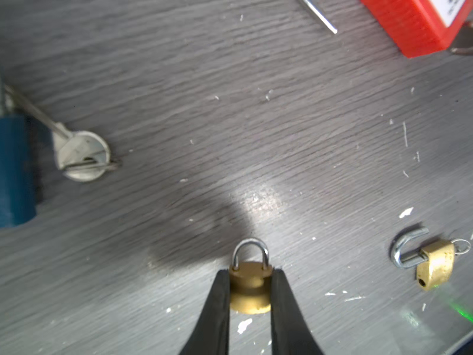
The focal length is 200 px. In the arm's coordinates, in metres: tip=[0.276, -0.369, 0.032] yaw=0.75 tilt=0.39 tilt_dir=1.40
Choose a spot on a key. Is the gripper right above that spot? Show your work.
Key: pixel (83, 156)
Going straight down, the gripper lands at: (247, 284)
Offset right in the picture ~ -0.062 m
Offset up in the picture ~ 0.059 m
Picture right, in the arm's axes = (cos(yaw), sin(yaw)) = (cos(0.75), sin(0.75)) = (0.732, 0.682)
Picture up, in the arm's axes = (-sin(yaw), cos(yaw)) = (-0.682, 0.732)
Move = offset right * picture right + offset up * picture up = -0.062 * (0.732, 0.682) + 0.059 * (-0.682, 0.732) = (-0.086, 0.001) m
Goal = tip + move = (0.276, -0.369) + (-0.086, 0.001) = (0.190, -0.368) m
Length of the move = sqrt((-0.086)**2 + 0.001**2) = 0.086 m
Lined up (within 0.02 m)? 0.086 >= 0.02, so no
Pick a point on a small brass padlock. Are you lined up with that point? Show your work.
Small brass padlock: pixel (250, 295)
Going straight down, the gripper lands at: (247, 284)
Offset right in the picture ~ -0.002 m
Offset up in the picture ~ 0.003 m
Picture right, in the arm's axes = (cos(yaw), sin(yaw)) = (cos(0.75), sin(0.75)) = (0.732, 0.682)
Picture up, in the arm's axes = (-sin(yaw), cos(yaw)) = (-0.682, 0.732)
Move = offset right * picture right + offset up * picture up = -0.002 * (0.732, 0.682) + 0.003 * (-0.682, 0.732) = (-0.004, 0.001) m
Goal = tip + move = (0.276, -0.369) + (-0.004, 0.001) = (0.272, -0.368) m
Length of the move = sqrt((-0.004)**2 + 0.001**2) = 0.004 m
Lined up (within 0.02 m)? 0.004 < 0.02, so yes
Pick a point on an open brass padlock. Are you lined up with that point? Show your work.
Open brass padlock: pixel (435, 264)
Going straight down, the gripper lands at: (247, 284)
Offset right in the picture ~ 0.162 m
Offset up in the picture ~ -0.036 m (as if seen from straight overhead; perspective puts the point's pixel above the landing spot)
Picture right, in the arm's axes = (cos(yaw), sin(yaw)) = (cos(0.75), sin(0.75)) = (0.732, 0.682)
Picture up, in the arm's axes = (-sin(yaw), cos(yaw)) = (-0.682, 0.732)
Move = offset right * picture right + offset up * picture up = 0.162 * (0.732, 0.682) + (-0.036) * (-0.682, 0.732) = (0.143, 0.084) m
Goal = tip + move = (0.276, -0.369) + (0.143, 0.084) = (0.419, -0.285) m
Length of the move = sqrt(0.143**2 + 0.084**2) = 0.166 m
Lined up (within 0.02 m)? 0.166 >= 0.02, so no
